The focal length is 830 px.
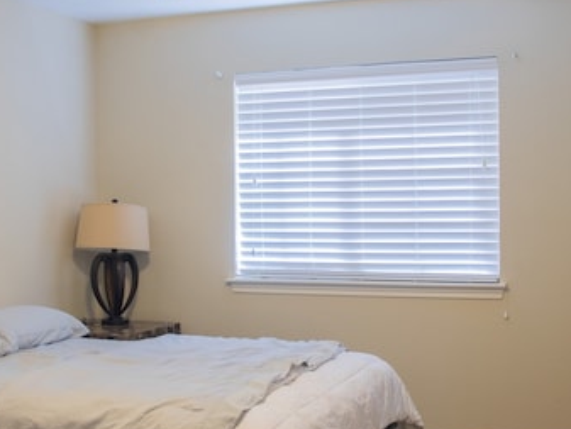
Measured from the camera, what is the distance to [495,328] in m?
4.52

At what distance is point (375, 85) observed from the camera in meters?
4.78

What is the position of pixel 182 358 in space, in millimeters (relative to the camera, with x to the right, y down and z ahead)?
(-461, 641, 3701)

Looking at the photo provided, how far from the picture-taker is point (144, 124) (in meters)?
5.18

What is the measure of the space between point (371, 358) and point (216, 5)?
226 centimetres

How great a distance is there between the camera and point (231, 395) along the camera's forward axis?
9.56ft

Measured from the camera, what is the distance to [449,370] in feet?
15.1

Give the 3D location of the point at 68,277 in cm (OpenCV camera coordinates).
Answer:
(-130, 38, 497)

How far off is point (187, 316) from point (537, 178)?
218cm

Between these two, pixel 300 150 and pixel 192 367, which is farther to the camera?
pixel 300 150

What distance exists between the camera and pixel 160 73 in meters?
5.14

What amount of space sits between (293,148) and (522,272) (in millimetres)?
1466

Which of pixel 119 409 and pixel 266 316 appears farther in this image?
pixel 266 316

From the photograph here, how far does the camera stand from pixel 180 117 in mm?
5107

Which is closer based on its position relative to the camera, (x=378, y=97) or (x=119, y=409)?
(x=119, y=409)

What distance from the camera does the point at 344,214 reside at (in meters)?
4.85

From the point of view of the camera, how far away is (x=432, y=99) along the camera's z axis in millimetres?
4674

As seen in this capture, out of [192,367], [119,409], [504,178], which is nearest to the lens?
[119,409]

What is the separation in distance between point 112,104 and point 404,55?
6.09 ft

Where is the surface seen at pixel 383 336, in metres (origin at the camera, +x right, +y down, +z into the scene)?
(0.55, 0.68, 4.70)

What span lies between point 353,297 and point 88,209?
1614mm

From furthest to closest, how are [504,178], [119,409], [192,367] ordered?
[504,178], [192,367], [119,409]

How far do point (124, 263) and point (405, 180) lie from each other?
5.70 feet
